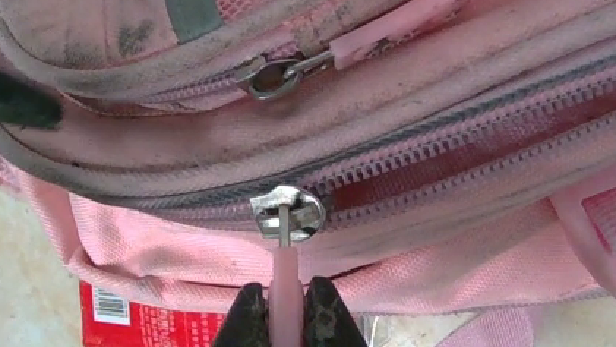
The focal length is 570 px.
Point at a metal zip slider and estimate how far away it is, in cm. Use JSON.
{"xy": [306, 213], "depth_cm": 10.7}
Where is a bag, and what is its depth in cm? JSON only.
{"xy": [426, 2], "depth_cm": 10.6}
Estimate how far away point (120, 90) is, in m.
0.112
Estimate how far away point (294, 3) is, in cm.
10.6
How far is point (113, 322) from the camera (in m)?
0.302
